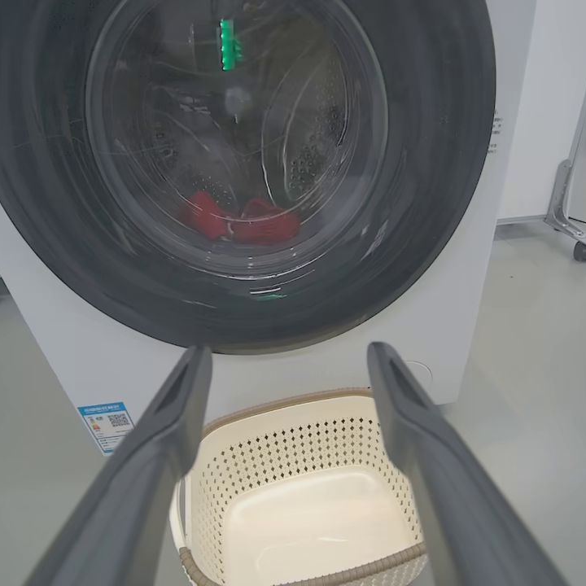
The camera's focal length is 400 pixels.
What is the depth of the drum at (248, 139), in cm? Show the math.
True size ≈ 28.9 cm
Opposite edges: (92, 138), (383, 141)
Apparent size = √((383 - 92)² + (141 - 138)²) = 291 px
Distance = focal length · true size / apparent size = 400 · 28.9 / 291 = 39.7 cm
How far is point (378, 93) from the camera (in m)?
0.382
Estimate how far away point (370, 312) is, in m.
0.455
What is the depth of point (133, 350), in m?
0.499
